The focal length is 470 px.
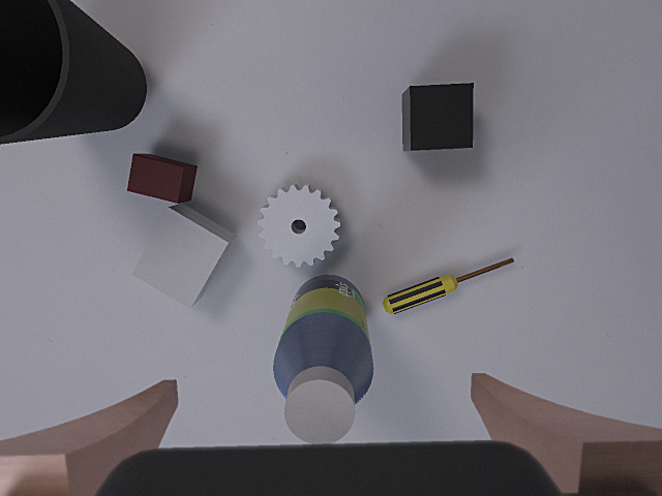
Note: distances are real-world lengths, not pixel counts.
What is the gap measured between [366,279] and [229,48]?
17.8 cm

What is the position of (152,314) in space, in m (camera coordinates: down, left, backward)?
(0.048, 0.128, -0.339)

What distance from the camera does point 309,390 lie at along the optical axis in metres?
0.20

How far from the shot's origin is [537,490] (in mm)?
56

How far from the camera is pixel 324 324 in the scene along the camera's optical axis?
23.4cm

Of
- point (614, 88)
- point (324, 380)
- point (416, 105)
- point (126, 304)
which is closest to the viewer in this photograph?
point (324, 380)

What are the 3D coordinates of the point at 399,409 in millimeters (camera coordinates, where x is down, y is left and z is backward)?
(119, -51, -349)

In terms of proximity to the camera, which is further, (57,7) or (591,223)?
(591,223)

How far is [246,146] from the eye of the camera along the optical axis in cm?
31.6

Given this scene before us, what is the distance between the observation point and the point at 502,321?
33.5 centimetres

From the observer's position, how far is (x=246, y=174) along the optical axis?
12.57 inches

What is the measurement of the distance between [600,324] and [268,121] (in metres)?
0.27

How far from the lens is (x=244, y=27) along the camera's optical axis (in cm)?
30.2

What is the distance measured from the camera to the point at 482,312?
1.095ft

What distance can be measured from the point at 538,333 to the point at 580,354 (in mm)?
35

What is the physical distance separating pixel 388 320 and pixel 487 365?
79 millimetres

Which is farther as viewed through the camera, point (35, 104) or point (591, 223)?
point (591, 223)
